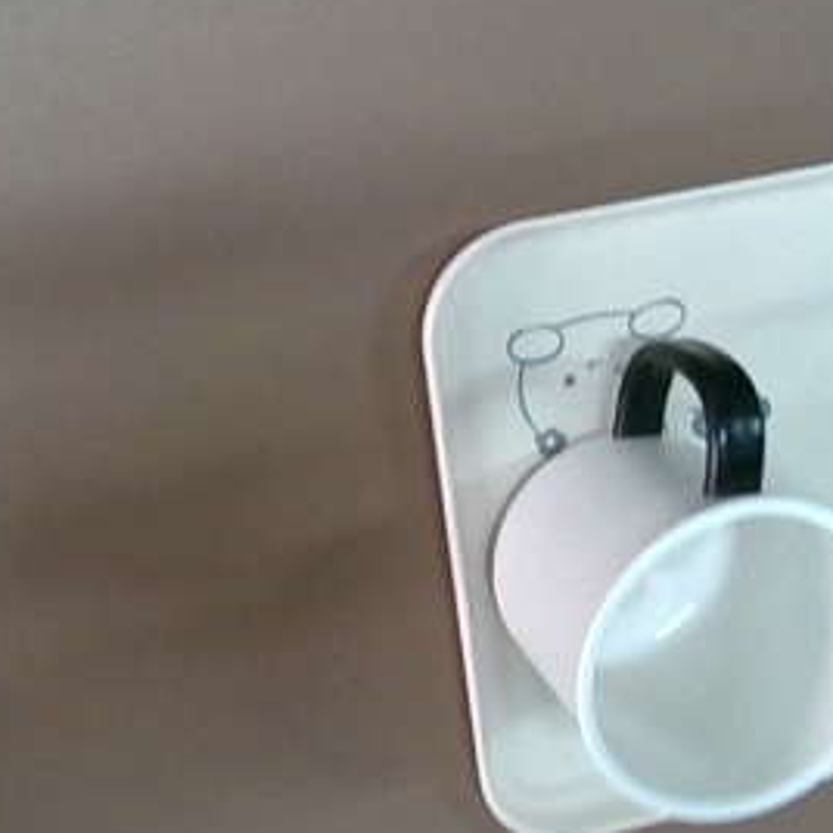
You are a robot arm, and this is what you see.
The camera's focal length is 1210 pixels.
the cup longest dimension: 11.8 cm.
the cup est. width: 8.4 cm.
camera depth of the cup: 41.3 cm.
the handle depth from viewpoint: 31.9 cm.
